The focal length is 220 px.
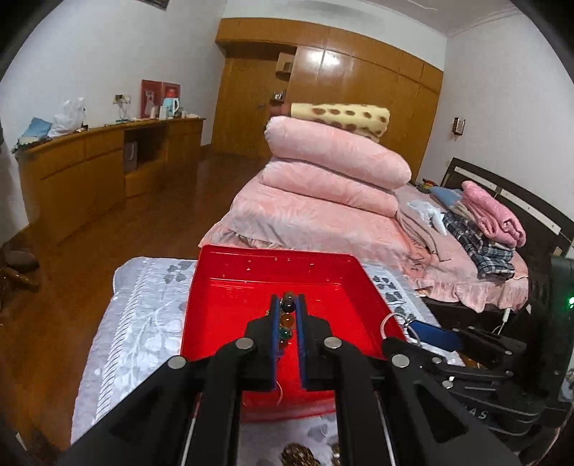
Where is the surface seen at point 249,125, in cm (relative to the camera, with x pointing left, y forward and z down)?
(65.4, 335.0, -203.4)

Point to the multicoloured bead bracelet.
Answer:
[286, 315]

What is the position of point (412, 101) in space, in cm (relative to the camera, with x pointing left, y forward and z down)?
(-192.9, 244.9, -218.9)

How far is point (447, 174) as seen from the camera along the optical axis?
7.084ft

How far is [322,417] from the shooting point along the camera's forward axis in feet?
0.615

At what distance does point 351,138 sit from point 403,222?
43.5 centimetres

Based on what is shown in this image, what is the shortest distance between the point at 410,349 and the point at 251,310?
0.230 metres

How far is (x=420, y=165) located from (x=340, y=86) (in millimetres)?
1777

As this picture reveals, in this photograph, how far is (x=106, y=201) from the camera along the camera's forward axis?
1185 millimetres

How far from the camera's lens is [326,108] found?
80.4 centimetres

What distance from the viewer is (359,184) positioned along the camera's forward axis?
890 mm

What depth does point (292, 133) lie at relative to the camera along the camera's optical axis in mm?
796

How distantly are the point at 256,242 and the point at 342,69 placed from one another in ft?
10.225

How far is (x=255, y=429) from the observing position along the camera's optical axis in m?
0.165

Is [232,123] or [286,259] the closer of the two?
[286,259]

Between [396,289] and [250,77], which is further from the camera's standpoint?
[250,77]

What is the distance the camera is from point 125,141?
4.214 ft

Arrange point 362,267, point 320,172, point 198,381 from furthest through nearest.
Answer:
point 320,172 > point 362,267 > point 198,381
